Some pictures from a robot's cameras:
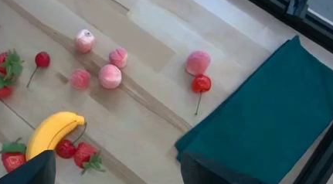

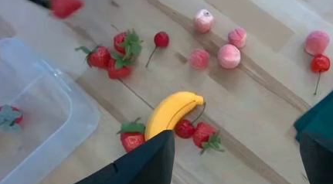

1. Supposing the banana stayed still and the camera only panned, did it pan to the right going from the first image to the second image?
No
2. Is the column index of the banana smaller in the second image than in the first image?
No
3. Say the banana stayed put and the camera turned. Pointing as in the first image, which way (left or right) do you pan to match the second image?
Left
